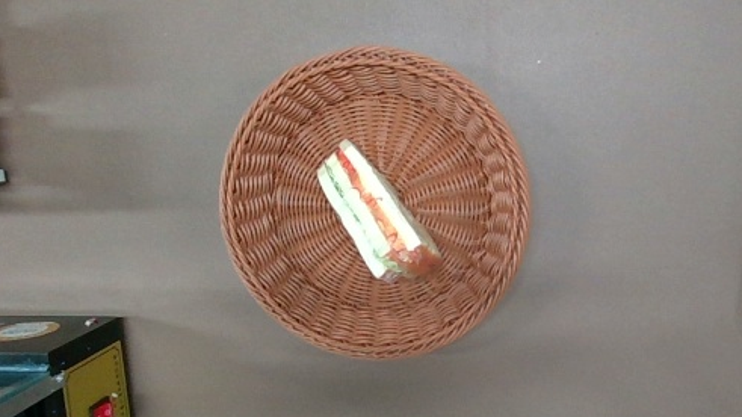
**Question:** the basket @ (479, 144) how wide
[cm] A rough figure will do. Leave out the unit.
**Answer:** 29

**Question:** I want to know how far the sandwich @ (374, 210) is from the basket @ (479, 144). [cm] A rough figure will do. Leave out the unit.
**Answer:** 13

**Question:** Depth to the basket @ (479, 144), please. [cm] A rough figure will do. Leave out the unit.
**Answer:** 57

